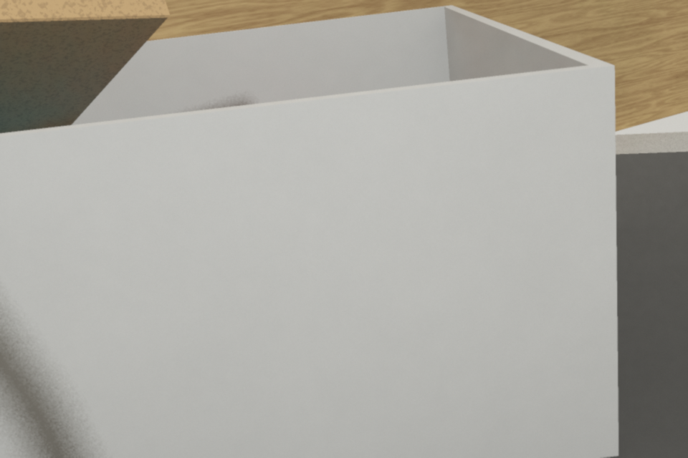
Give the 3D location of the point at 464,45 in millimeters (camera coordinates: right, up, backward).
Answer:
(64, 97, -435)

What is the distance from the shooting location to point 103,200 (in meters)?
0.226

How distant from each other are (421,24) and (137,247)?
0.317 metres

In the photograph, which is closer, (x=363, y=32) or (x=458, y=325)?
(x=458, y=325)

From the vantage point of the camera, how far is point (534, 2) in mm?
4089

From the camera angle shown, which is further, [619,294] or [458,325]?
[619,294]

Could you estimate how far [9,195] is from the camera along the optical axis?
8.87 inches

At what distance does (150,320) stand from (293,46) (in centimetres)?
30.0

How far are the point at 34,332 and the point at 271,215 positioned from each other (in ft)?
0.255

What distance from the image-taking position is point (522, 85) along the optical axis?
0.219 meters

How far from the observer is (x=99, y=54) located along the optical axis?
35.5cm

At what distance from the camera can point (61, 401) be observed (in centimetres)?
24.5

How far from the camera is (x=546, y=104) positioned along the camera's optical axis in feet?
0.722

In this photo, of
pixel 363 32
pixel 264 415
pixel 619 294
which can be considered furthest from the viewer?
pixel 363 32

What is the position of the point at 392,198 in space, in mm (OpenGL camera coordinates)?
(13, 8, -228)

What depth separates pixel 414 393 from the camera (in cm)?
24.7

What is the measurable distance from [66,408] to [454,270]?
0.122 metres

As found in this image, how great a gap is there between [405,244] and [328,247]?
22 millimetres

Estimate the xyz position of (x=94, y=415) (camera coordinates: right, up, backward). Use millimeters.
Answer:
(-75, -56, -247)

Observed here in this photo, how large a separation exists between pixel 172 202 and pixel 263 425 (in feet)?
0.242

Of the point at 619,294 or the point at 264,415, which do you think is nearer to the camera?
the point at 264,415

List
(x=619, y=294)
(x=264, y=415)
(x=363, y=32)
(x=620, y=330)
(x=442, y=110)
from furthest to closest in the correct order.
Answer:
(x=363, y=32) > (x=619, y=294) > (x=620, y=330) > (x=264, y=415) > (x=442, y=110)

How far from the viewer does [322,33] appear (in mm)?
501
